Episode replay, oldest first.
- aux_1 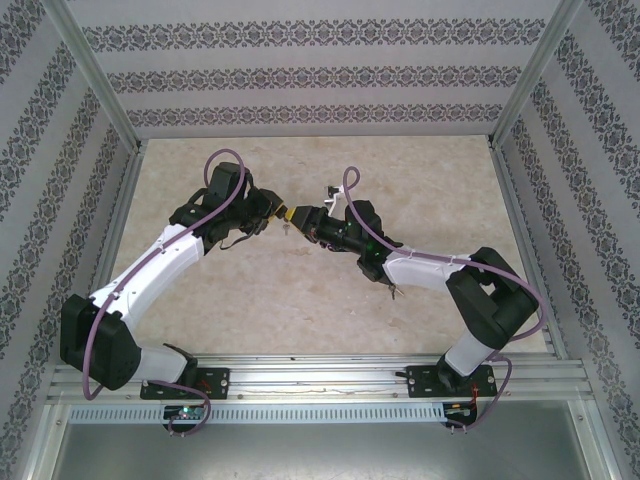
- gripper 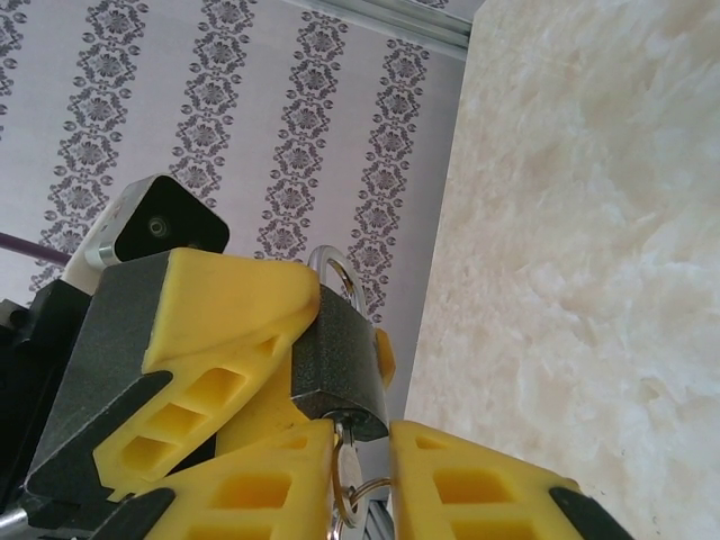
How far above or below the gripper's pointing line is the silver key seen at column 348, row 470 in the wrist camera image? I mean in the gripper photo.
Down 0.007 m.

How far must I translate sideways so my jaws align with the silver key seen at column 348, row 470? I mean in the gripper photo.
Left 0.003 m.

